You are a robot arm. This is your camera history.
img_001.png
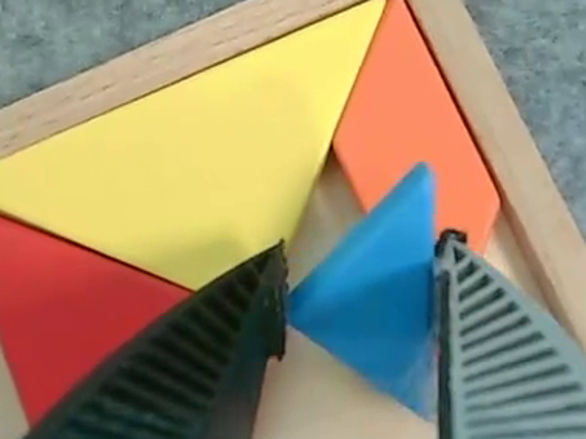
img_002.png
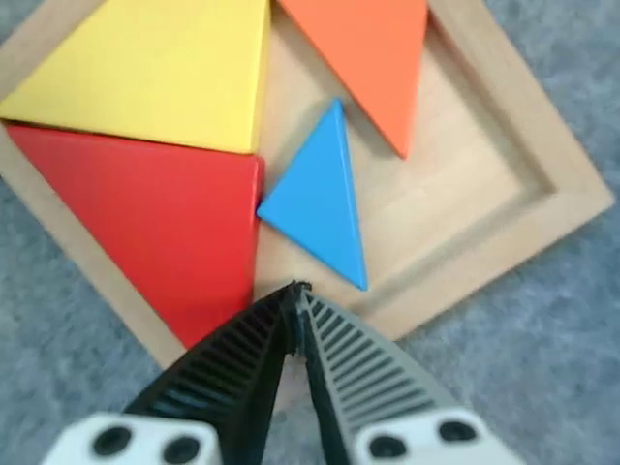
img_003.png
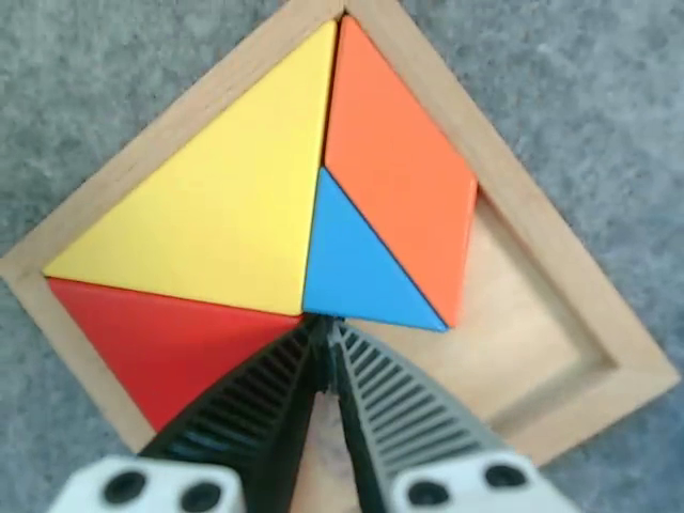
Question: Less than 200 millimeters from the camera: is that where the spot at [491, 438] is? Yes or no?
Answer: yes

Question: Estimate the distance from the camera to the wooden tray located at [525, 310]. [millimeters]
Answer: Its depth is about 117 millimeters.

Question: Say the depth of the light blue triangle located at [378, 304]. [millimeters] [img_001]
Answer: The camera is 123 millimeters from the light blue triangle located at [378, 304].

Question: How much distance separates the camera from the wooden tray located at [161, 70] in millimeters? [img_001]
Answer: It's about 144 millimeters away.

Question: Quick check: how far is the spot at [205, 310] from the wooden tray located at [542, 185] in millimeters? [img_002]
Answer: Roughly 92 millimeters.

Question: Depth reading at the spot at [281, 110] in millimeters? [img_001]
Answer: I'd say 141 millimeters.

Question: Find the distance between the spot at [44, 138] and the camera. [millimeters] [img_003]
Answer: Somewhere near 133 millimeters.

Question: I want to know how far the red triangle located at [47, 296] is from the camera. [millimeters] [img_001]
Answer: Maybe 140 millimeters.

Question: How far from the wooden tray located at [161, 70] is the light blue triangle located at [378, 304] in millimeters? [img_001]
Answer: Roughly 66 millimeters in a straight line.

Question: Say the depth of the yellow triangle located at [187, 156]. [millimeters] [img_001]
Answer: Roughly 141 millimeters.

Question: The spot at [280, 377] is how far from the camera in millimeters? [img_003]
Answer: Its depth is about 105 millimeters.

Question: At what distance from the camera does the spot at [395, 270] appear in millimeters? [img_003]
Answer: Close to 113 millimeters.

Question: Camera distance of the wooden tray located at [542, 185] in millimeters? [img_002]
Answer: I'd estimate 107 millimeters.

